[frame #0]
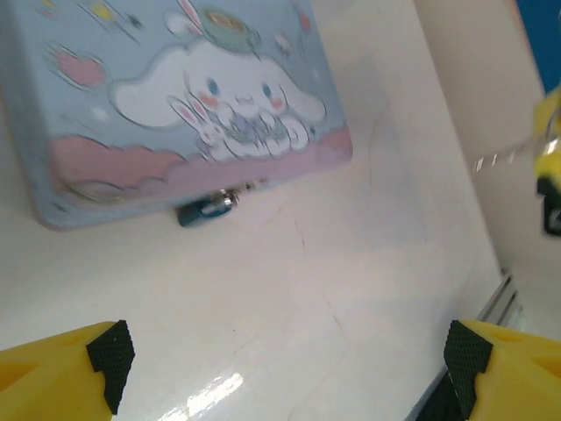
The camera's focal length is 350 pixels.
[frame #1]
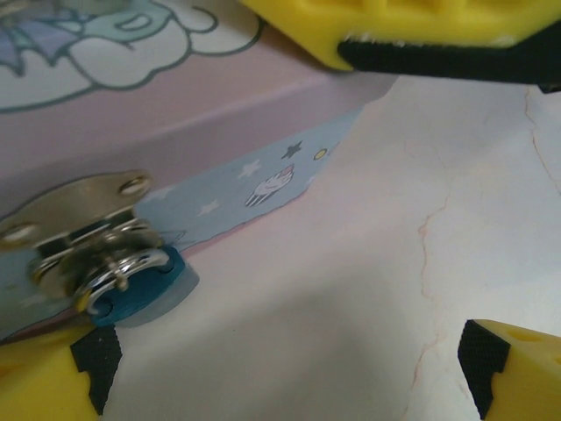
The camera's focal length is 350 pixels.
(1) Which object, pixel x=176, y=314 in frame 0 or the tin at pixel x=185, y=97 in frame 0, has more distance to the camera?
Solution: pixel x=176, y=314 in frame 0
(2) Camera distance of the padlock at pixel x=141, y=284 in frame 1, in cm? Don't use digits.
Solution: eight centimetres
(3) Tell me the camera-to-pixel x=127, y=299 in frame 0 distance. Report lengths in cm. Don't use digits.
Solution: nineteen centimetres
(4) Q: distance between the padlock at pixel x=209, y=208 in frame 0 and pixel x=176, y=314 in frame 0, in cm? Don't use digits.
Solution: seven centimetres
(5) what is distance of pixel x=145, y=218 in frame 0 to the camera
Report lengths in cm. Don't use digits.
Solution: twenty centimetres
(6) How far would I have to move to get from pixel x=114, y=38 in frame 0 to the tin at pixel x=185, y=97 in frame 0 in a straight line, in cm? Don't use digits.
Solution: three centimetres
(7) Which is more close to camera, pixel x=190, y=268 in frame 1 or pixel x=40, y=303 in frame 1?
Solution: pixel x=40, y=303 in frame 1
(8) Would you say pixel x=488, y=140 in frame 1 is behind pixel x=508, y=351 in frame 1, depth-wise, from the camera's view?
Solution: yes
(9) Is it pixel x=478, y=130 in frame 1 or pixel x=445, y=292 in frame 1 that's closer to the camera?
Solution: pixel x=445, y=292 in frame 1
